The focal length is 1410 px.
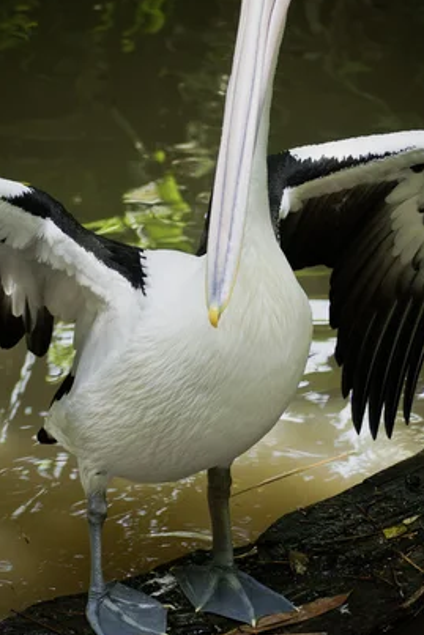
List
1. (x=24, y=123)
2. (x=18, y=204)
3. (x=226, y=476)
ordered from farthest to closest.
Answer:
(x=24, y=123) > (x=226, y=476) > (x=18, y=204)

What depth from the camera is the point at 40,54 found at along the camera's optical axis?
777 centimetres

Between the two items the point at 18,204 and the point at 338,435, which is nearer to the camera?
the point at 18,204

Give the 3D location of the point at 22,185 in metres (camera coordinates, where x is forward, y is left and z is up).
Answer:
(3.17, 0.43, 0.30)

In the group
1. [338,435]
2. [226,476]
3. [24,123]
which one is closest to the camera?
[226,476]

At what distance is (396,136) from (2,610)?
1.65 m

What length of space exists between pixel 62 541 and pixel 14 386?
0.93 meters

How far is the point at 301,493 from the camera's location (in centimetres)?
438

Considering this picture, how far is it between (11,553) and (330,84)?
13.2 ft

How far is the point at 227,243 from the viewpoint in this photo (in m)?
2.95

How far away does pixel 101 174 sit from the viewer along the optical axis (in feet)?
20.9

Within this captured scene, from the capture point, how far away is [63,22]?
8252mm

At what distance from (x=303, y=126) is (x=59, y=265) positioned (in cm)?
371

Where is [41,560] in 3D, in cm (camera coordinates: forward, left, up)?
(405, 49, -70)

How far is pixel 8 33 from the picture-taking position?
8061 mm

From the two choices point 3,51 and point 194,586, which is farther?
point 3,51

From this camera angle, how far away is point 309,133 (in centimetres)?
677

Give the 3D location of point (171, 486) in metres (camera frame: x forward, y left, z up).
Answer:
(4.42, 0.13, -0.53)

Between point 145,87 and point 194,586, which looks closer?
point 194,586

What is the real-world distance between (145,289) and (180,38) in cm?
500

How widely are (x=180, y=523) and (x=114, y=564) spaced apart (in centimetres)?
28

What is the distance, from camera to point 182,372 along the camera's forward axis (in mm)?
3212

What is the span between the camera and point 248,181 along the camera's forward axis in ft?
9.81
